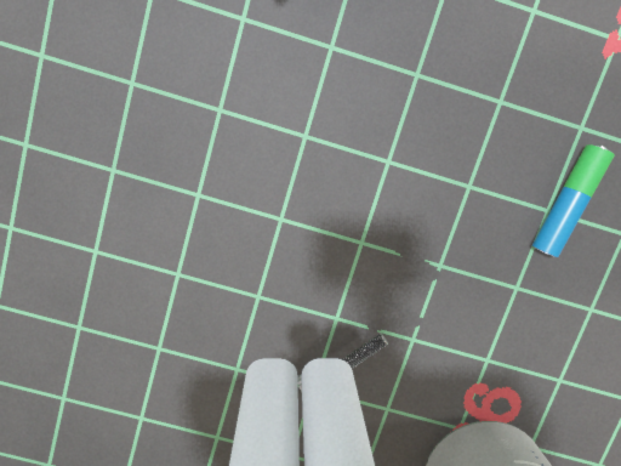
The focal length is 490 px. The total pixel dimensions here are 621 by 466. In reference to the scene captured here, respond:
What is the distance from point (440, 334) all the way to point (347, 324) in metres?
0.040

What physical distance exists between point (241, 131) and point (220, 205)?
3.0 cm

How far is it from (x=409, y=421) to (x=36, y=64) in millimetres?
209

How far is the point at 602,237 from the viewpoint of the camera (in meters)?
0.199

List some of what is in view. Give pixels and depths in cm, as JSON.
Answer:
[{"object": "battery", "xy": [573, 199], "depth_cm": 18.5}]

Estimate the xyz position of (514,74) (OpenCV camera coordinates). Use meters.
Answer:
(0.078, -0.060, 0.185)

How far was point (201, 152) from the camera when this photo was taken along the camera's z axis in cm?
18.9

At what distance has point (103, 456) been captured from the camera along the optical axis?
0.708ft

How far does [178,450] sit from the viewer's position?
21.6cm

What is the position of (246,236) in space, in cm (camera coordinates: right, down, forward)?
(-2.6, 0.1, 19.6)

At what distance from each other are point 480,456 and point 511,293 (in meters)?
0.066

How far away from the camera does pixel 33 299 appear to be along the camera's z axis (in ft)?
0.657

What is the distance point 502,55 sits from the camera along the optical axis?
18.3 cm

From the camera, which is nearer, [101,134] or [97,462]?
[101,134]

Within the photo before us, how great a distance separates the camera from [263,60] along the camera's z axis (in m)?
0.182

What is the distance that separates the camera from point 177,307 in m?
0.202

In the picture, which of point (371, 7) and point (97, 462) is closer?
point (371, 7)

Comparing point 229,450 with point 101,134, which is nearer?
point 101,134
